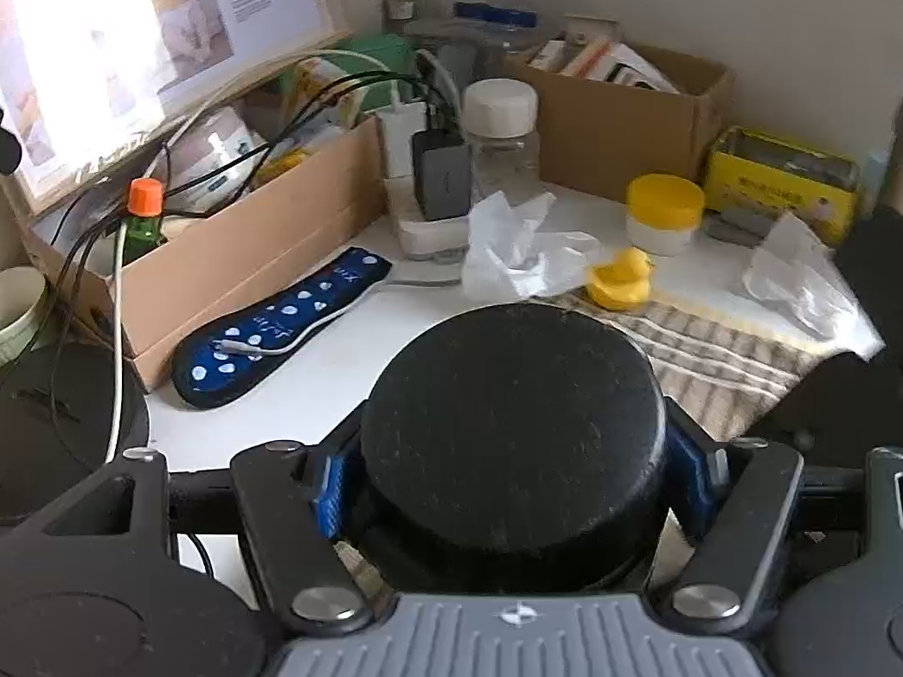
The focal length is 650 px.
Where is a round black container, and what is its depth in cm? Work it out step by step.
Position in the image: (515, 425)
Edge pixels: (352, 445), (669, 451)
Span in pixels = √((669 - 352)² + (451 - 445)²) = 317 px
True span ≈ 5.5 cm
Depth = focal length · true span / span in pixels = 650 · 5.5 / 317 = 11.3 cm
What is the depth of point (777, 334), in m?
0.454
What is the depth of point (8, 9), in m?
0.337
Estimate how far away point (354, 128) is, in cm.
54.4
